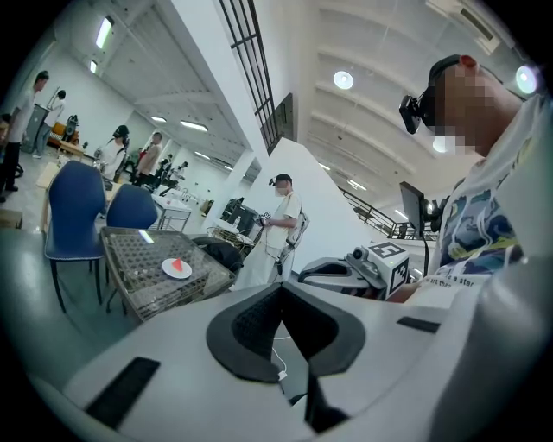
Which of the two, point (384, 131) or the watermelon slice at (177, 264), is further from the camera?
That would be point (384, 131).
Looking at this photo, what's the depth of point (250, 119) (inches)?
About 85.5 in.
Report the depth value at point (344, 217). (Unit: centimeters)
354.5 cm from the camera.
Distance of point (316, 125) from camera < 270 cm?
nope
